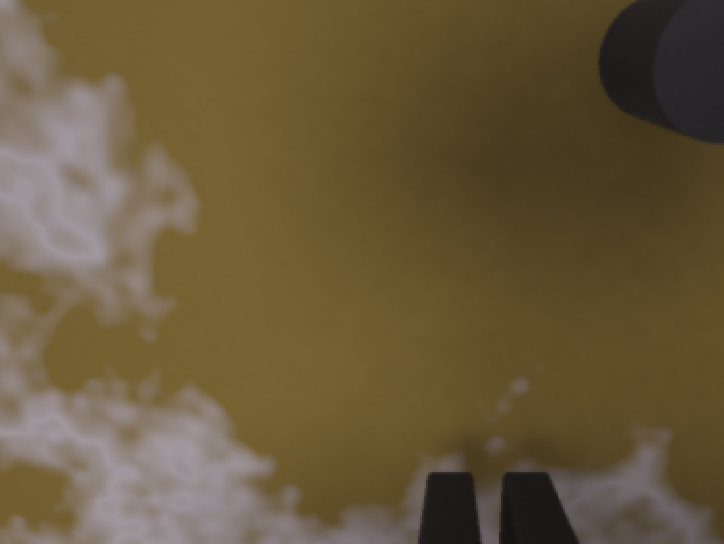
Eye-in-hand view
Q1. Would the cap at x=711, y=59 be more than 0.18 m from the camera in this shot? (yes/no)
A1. No.

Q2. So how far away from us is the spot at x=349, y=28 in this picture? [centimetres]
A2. Roughly 10.3 cm.

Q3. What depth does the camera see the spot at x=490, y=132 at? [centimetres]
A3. Roughly 10.6 cm.

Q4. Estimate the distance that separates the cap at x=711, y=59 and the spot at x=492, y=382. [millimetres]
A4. Roughly 60 mm.

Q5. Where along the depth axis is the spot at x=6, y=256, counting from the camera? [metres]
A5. Roughly 0.118 m.

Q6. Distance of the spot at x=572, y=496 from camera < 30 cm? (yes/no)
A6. Yes.

